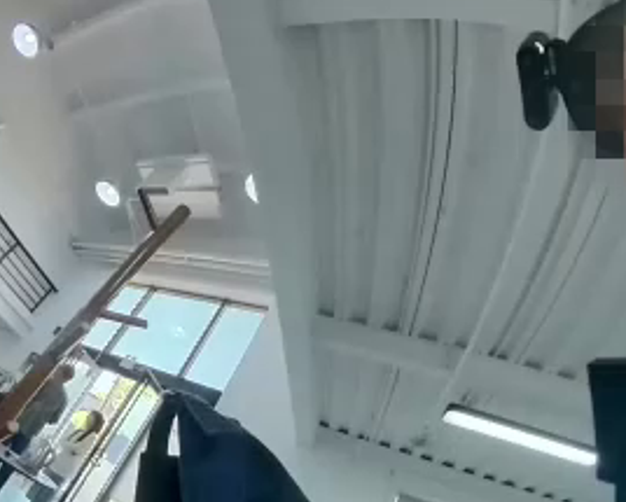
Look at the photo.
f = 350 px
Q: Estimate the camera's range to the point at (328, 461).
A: Roughly 3.60m
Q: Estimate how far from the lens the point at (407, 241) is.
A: Roughly 2.10m
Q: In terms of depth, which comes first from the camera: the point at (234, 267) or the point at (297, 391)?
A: The point at (297, 391)
